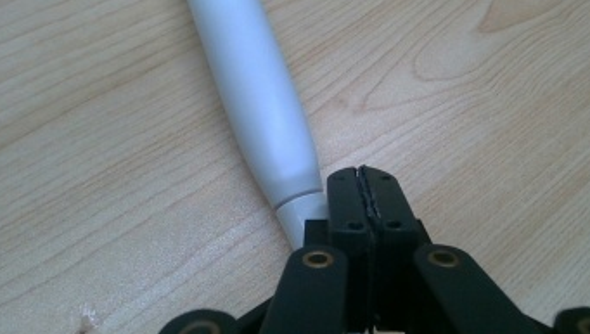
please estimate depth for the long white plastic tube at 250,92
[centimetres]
12
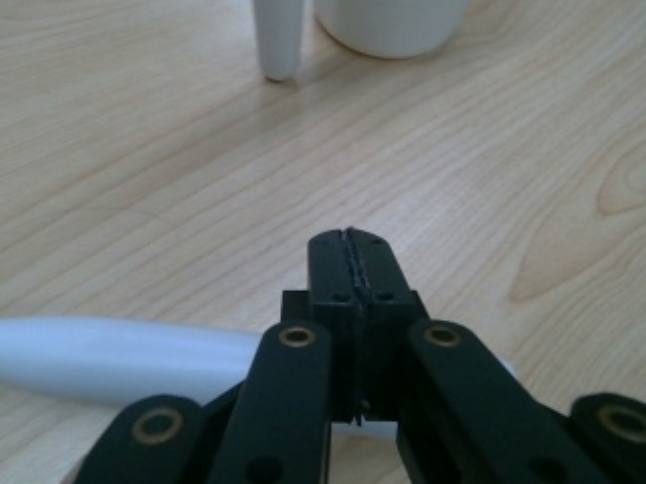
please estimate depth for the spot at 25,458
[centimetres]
12
